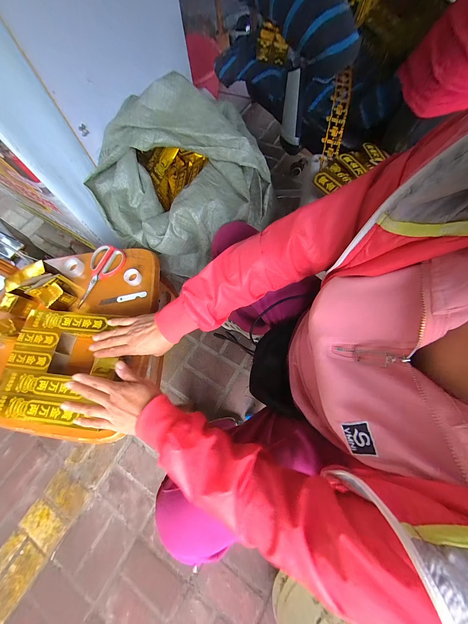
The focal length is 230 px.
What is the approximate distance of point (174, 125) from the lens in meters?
0.53

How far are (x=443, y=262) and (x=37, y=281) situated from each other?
2.219ft

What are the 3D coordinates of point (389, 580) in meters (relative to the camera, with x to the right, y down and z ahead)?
(0.114, 0.196, 0.165)

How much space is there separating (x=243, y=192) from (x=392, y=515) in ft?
1.93

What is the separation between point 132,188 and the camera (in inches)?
24.19

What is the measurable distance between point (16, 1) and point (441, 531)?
1657 mm

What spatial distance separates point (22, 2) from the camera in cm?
79.6

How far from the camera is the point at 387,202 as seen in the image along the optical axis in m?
0.18

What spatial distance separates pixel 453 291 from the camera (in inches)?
6.31

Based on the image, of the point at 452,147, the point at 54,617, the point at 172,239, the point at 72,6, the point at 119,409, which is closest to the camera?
the point at 452,147

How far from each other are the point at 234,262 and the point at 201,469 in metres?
0.28

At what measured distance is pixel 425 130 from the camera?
45.6 centimetres

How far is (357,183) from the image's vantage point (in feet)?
0.78

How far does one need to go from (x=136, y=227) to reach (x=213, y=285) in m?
0.38

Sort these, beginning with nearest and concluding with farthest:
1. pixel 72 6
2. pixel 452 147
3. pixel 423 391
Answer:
1. pixel 452 147
2. pixel 423 391
3. pixel 72 6

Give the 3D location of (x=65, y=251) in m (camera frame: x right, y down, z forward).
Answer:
(-0.796, -0.286, 1.063)

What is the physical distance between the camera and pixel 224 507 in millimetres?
255

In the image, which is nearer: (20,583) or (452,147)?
(452,147)

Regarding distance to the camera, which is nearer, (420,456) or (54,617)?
(420,456)

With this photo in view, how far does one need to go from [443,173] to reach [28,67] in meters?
0.77

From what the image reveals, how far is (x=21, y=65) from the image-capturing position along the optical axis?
0.46 meters

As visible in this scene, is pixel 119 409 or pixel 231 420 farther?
pixel 231 420

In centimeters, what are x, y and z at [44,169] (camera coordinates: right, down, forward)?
(-47.9, -36.0, 57.1)
